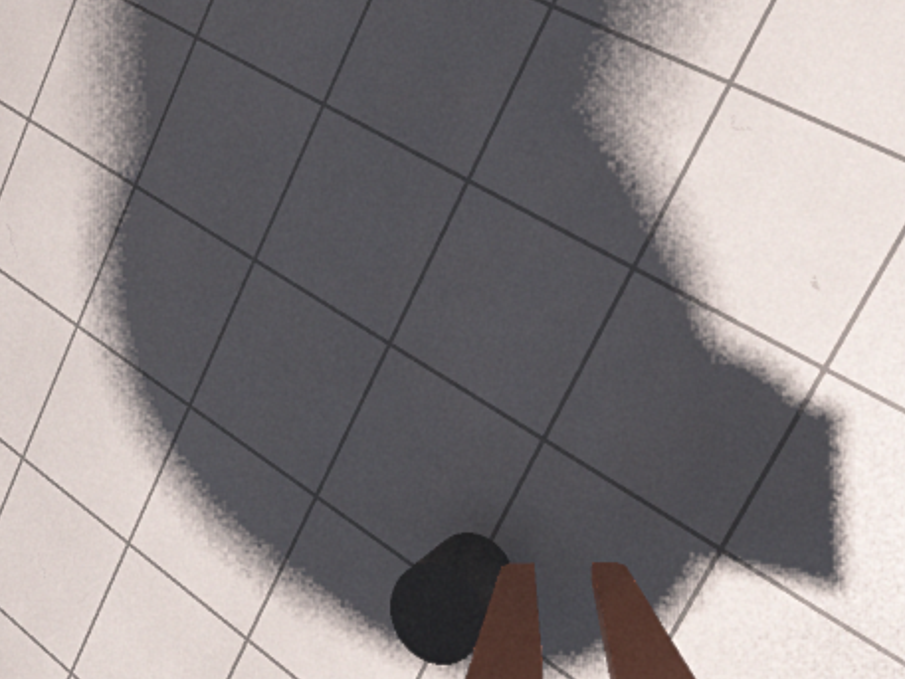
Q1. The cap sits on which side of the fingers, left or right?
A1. left

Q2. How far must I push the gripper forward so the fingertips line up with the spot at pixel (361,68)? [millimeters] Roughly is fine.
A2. 45 mm

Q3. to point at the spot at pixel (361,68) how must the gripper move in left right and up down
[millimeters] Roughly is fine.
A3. left by 37 mm, then up by 81 mm

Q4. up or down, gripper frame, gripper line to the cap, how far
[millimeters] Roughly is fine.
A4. down by 6 mm

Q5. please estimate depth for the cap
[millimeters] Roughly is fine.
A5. 136 mm

